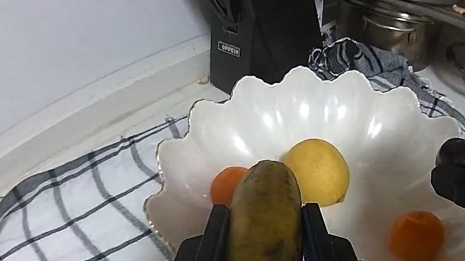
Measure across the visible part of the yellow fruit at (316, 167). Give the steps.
True size: about 5.9 cm
Edge pixels: (304, 140), (334, 203)
Size in the image = sqrt((334 - 304)^2 + (203 - 140)^2) = 70 px
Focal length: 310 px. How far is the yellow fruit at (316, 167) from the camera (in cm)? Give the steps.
Distance from the camera = focal length * true size / size in the image = 310 * 5.9 / 70 = 26.1 cm
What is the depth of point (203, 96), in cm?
43.1
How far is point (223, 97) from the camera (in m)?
0.43
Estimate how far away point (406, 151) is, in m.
0.30
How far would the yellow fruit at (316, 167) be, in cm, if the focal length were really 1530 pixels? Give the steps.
Distance from the camera = focal length * true size / size in the image = 1530 * 5.9 / 70 = 129.0 cm
